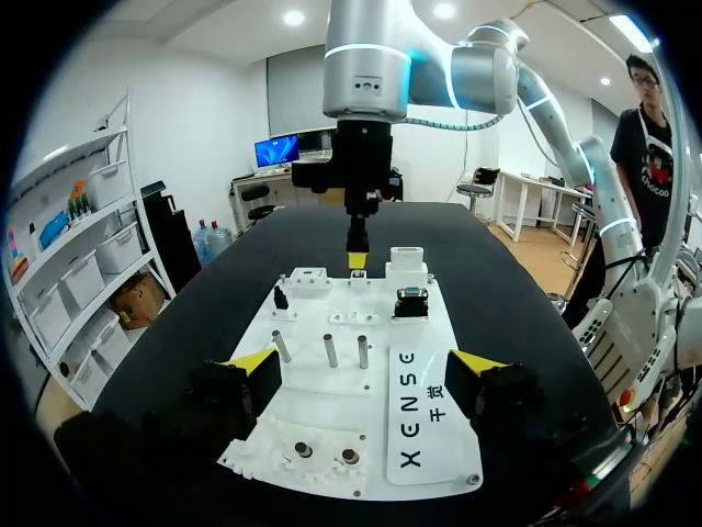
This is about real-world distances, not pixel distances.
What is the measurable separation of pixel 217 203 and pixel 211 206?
4.71 inches

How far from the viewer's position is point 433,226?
566 millimetres

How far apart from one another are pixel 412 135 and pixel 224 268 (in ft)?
9.849

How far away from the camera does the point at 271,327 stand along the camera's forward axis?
0.871 feet

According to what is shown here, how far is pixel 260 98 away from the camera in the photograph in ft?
8.019

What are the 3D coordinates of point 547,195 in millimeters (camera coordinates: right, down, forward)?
(2776, -1079, 2494)

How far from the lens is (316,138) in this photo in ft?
9.370

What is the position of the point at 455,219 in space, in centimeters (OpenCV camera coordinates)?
(27.1, -14.2, 61.9)

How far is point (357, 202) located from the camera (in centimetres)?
24.4

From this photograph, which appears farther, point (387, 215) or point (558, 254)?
point (558, 254)

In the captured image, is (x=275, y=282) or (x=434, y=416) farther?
(x=275, y=282)

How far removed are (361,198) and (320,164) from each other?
58 millimetres

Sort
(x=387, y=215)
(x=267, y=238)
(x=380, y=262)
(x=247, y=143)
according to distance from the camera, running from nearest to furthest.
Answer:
(x=380, y=262), (x=267, y=238), (x=387, y=215), (x=247, y=143)

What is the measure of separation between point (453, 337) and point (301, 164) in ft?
0.843

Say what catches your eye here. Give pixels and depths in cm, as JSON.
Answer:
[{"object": "dark connector", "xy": [408, 302], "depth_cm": 25.4}]

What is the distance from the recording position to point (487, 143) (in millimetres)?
2464

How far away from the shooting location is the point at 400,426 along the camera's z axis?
153 mm

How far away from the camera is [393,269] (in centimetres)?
31.7
